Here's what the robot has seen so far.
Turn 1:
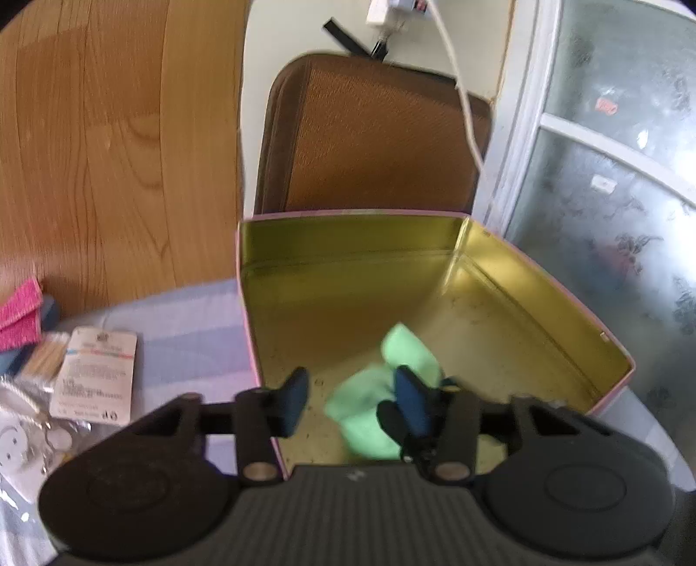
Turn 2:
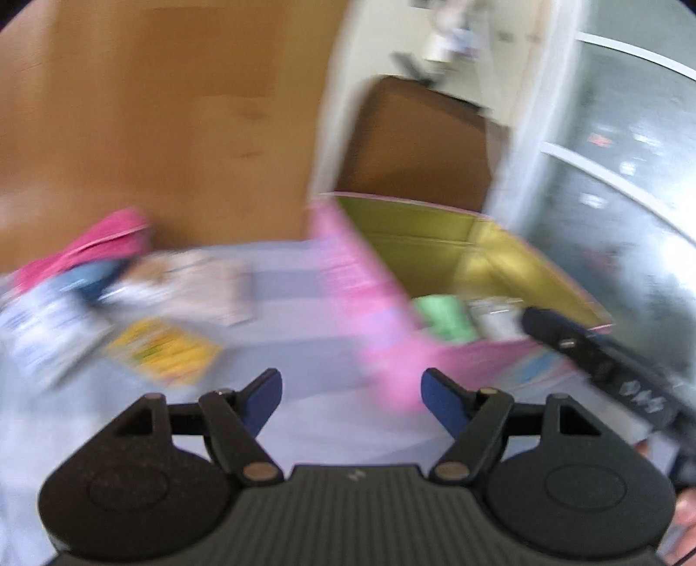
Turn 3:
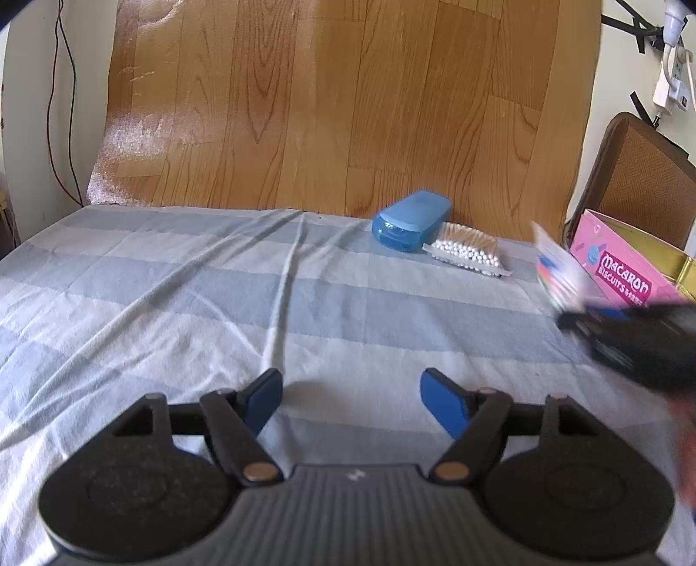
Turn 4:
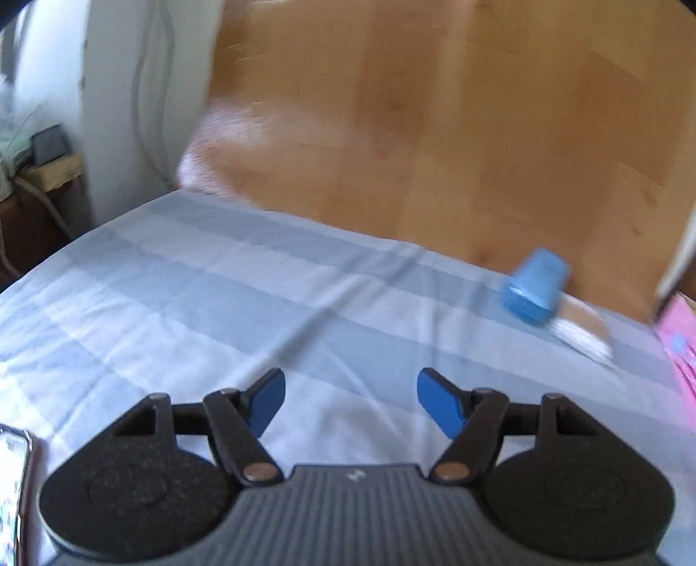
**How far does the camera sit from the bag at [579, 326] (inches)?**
Approximately 10.1 in

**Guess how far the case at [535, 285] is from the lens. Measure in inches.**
Approximately 10.9 in

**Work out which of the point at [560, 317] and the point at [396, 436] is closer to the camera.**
The point at [396, 436]

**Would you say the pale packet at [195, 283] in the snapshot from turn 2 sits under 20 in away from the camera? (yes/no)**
Yes

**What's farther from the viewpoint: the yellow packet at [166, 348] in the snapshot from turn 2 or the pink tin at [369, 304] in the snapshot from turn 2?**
The pink tin

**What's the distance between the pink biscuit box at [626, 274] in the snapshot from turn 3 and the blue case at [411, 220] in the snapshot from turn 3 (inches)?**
Approximately 9.9 in

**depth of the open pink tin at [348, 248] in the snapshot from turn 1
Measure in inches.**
Approximately 15.2 in

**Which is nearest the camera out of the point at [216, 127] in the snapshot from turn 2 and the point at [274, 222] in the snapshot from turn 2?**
The point at [216, 127] in the snapshot from turn 2

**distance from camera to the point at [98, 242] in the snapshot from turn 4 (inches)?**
Approximately 10.0 in

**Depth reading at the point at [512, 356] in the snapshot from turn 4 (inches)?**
Approximately 9.4 in

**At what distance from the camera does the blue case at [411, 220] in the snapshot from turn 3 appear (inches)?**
Approximately 12.0 in

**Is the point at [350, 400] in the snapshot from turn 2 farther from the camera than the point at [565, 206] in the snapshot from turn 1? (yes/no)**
No

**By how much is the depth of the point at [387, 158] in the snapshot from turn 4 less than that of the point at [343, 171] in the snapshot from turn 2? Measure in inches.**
2.9 in

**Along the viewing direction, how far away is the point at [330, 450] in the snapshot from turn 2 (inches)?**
Approximately 7.7 in

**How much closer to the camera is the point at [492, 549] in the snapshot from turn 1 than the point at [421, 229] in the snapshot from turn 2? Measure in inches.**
18.1 in

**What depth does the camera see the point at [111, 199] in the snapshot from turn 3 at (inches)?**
Approximately 14.3 in

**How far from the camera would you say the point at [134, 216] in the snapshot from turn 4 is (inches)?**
Approximately 12.0 in

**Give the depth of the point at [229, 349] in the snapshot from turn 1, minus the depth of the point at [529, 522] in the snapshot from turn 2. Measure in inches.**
8.5 in

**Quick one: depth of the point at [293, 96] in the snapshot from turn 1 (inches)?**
Approximately 11.3 in

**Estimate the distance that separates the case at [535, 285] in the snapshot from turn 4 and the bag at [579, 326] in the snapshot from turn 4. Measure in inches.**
Approximately 2.4 in

